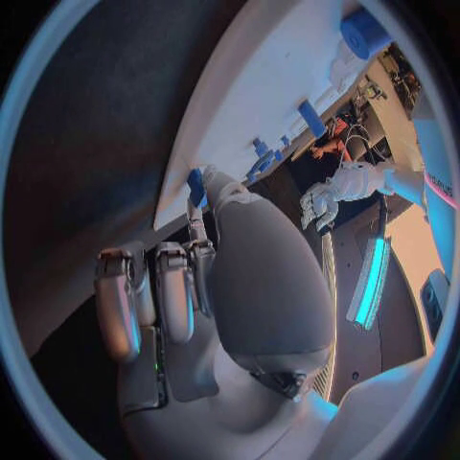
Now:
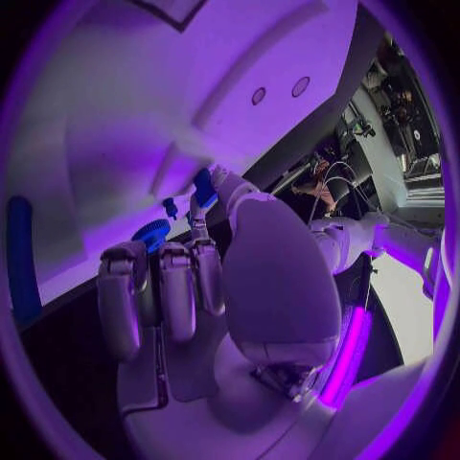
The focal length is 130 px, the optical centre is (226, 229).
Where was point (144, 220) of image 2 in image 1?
[270, 146]
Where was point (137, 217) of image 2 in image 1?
[273, 141]
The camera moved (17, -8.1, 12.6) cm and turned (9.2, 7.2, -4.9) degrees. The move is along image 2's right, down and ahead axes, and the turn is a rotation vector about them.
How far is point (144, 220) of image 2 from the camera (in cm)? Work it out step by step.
In image 1: (270, 146)
Lens distortion: too large to triangulate
Depth ≈ 14.0 cm
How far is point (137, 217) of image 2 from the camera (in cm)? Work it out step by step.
In image 1: (273, 141)
Lens distortion: too large to triangulate
Depth ≈ 12.3 cm
